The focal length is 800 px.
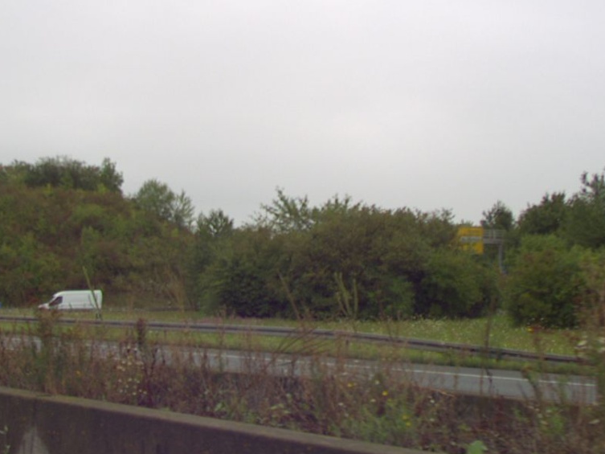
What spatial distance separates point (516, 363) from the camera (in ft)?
70.0

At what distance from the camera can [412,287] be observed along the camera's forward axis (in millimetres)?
39789

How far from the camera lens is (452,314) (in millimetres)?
43963

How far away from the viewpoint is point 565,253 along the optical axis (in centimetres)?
3869

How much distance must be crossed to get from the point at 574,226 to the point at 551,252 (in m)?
44.7

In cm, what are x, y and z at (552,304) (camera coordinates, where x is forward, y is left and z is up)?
(3481, -1082, -323)

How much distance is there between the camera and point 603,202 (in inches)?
2974

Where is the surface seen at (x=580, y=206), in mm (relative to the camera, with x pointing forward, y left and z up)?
(77863, -26599, 1713)

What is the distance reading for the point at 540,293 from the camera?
34.9 metres

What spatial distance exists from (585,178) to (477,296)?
37.6 m

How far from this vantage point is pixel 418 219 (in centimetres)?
5166

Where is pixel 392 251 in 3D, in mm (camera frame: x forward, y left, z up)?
(40582, -4911, -1268)

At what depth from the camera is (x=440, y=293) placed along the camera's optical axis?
42813mm

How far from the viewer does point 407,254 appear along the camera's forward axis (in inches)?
1660
